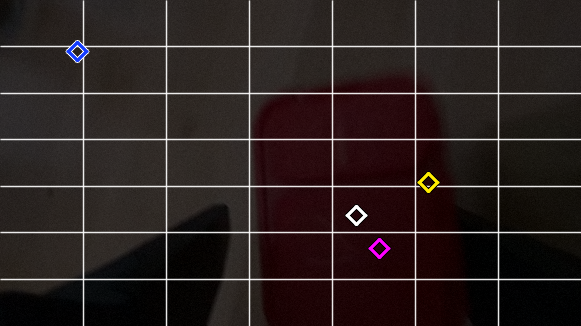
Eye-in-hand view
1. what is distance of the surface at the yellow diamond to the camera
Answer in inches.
3.3
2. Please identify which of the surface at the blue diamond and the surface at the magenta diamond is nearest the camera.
surface at the magenta diamond
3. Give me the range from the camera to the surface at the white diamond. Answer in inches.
3.4
